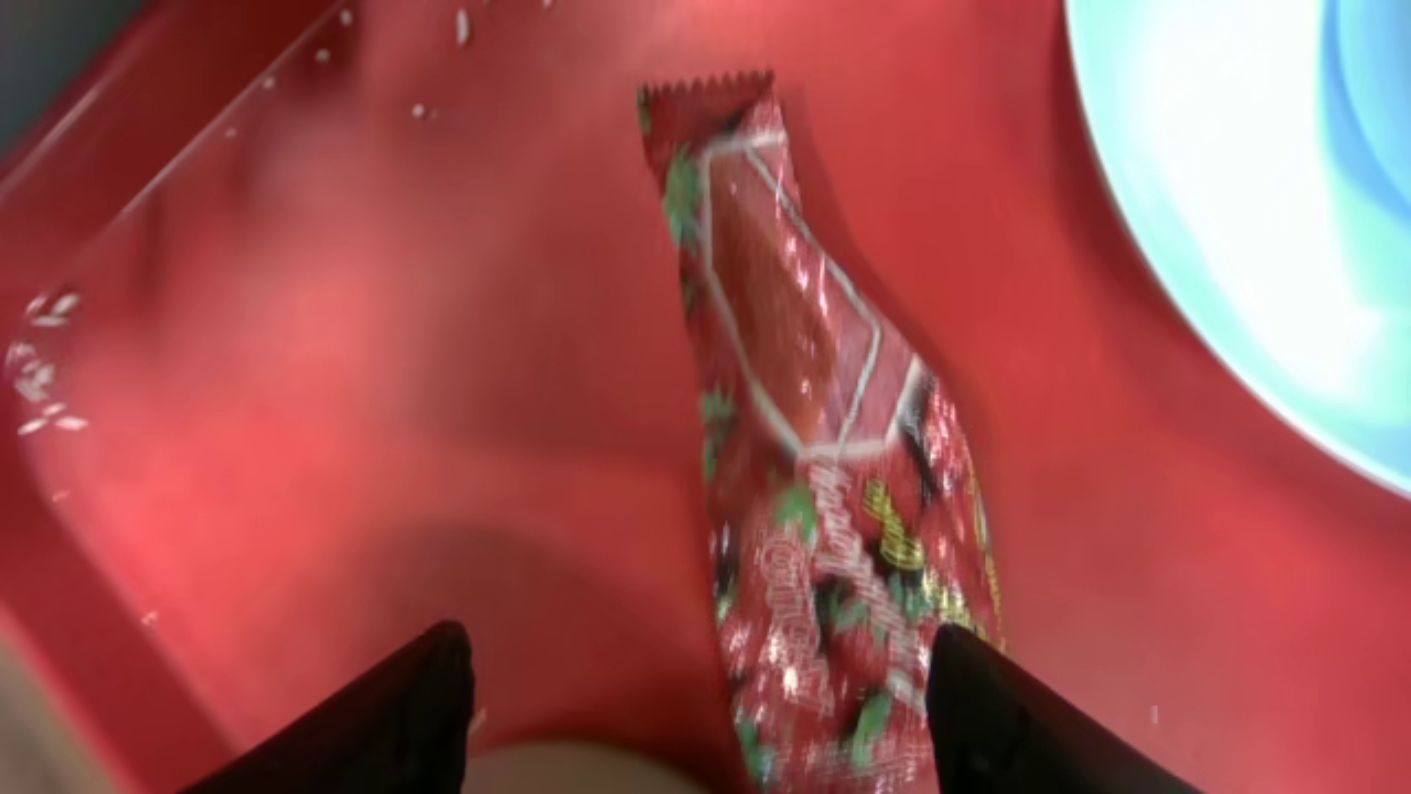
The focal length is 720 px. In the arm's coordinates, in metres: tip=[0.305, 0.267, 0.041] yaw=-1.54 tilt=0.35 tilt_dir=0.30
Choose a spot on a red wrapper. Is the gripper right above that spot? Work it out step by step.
Red wrapper: at (854, 563)
Where the gripper would land: (721, 550)
Offset right in the picture: about 0.025 m
Offset up in the picture: about -0.001 m
Picture right, in the arm's axes = (cos(yaw), sin(yaw)) = (cos(-1.54), sin(-1.54)) = (0.031, -1.000)
Picture up, in the arm's axes = (-sin(yaw), cos(yaw)) = (1.000, 0.031)
Move = offset right * picture right + offset up * picture up = 0.025 * (0.031, -1.000) + (-0.001) * (1.000, 0.031) = (0.000, -0.025) m
Target = tip + move = (0.305, 0.267) + (0.000, -0.025) = (0.305, 0.242) m
Distance to move = sqrt(0.000^2 + (-0.025)^2) = 0.025 m
Lined up (within 0.02 m)? 0.025 >= 0.02, so no
